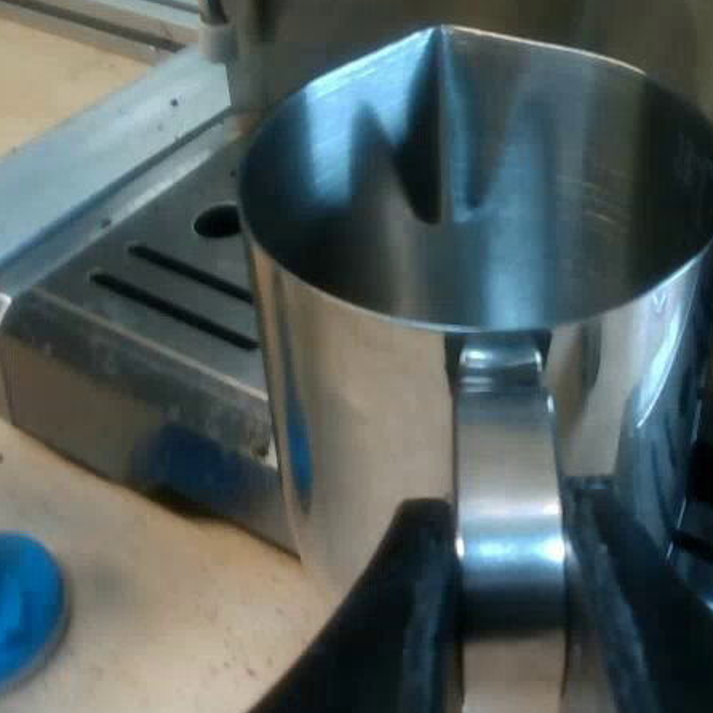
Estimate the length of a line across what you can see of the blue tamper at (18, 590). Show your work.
Physical size ≈ 4.4 cm
Endpoints: (18, 533), (18, 680)
Size in pixels = 680 - 533 = 147 px
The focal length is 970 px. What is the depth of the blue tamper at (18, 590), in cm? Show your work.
Distance from the camera = focal length × physical size / size in pixels = 970 × 4.4 / 147 = 29.0 cm
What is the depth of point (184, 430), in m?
0.270
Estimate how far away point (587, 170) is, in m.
0.216
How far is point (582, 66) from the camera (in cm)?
20.6
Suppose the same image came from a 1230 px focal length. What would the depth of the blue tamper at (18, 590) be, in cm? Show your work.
Distance from the camera = focal length × physical size / size in pixels = 1230 × 4.4 / 147 = 36.8 cm
